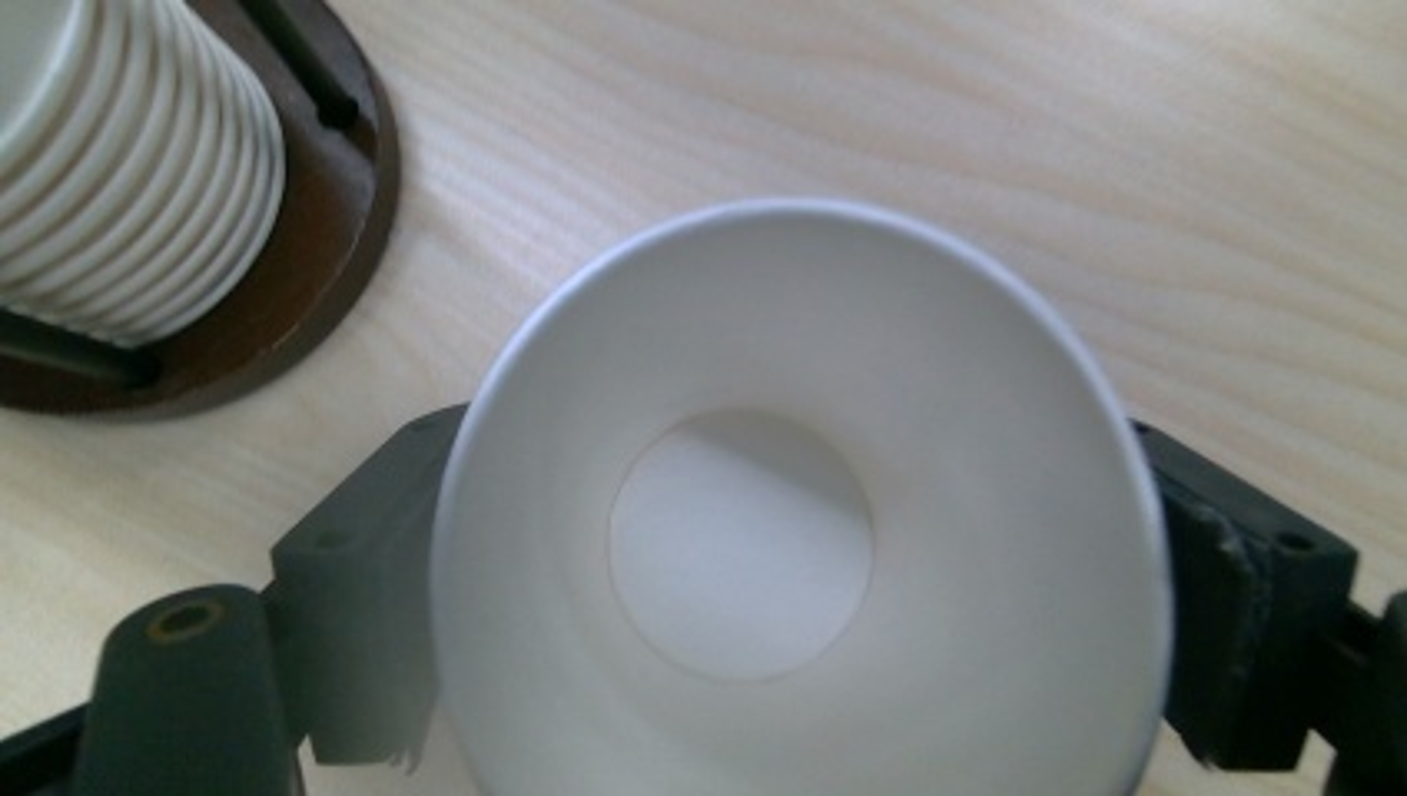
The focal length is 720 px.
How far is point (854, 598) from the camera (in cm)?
13.3
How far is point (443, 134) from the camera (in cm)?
15.9
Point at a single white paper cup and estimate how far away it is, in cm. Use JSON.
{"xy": [794, 548], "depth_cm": 13.7}
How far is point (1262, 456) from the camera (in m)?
0.152
